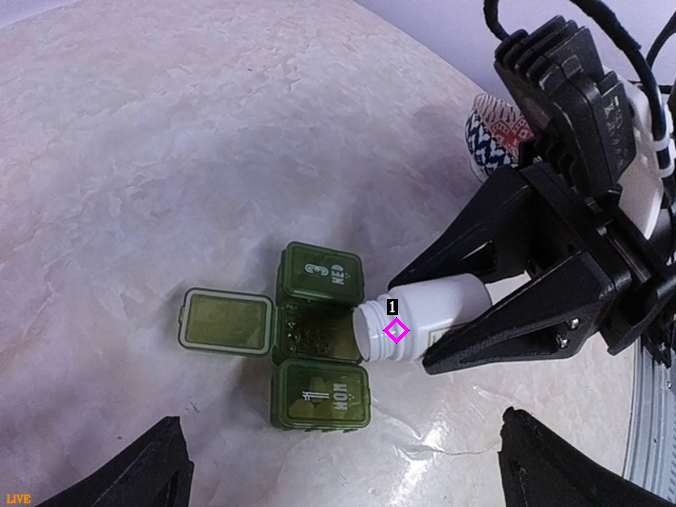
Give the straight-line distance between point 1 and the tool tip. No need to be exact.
about 6 centimeters

